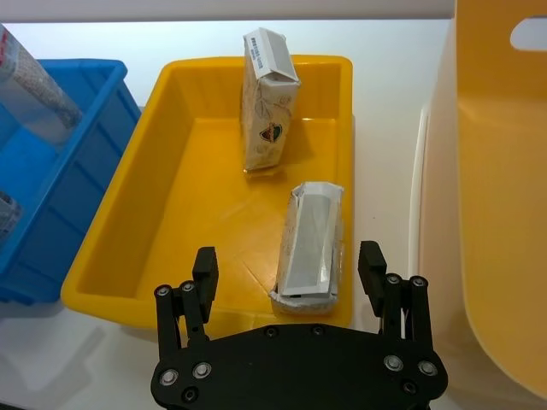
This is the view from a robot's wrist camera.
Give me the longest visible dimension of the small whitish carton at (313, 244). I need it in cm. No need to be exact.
7
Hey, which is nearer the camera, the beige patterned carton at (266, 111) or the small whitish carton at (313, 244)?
small whitish carton
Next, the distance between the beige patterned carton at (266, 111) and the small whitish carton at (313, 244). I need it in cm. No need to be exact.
13
